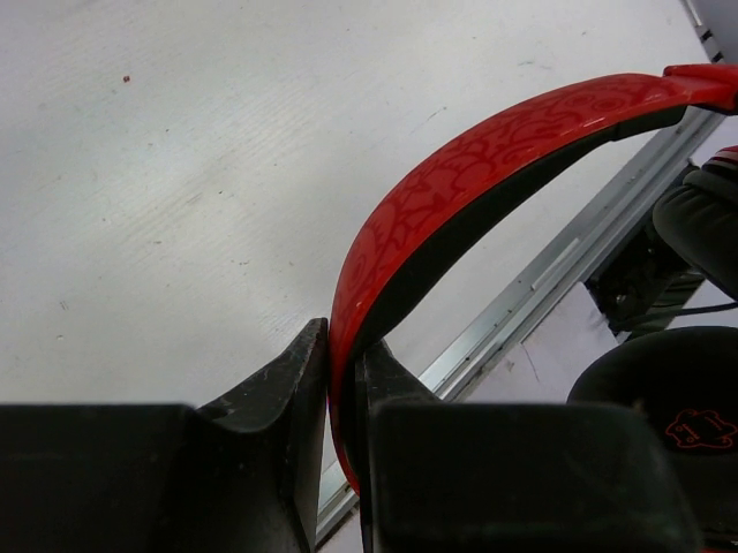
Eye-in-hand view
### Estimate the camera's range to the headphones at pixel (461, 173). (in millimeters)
98 mm, roughly.

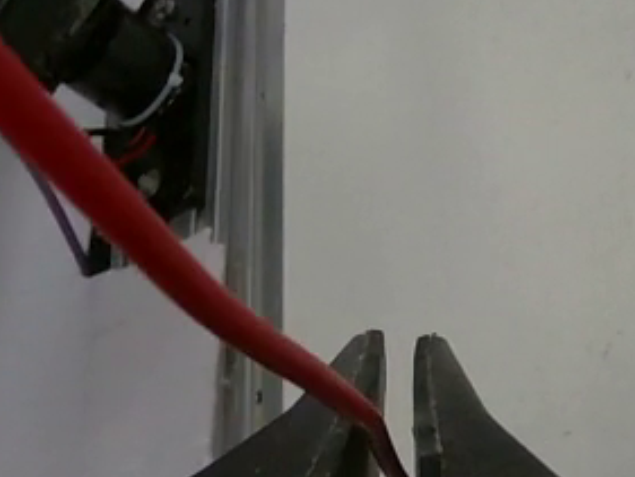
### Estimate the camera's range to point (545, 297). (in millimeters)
336 mm, roughly.

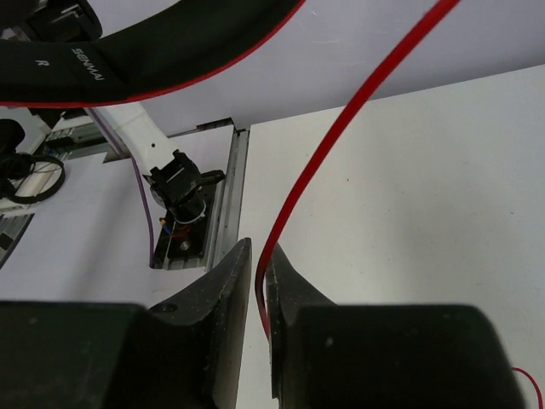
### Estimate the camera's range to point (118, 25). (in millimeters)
686 mm, roughly.

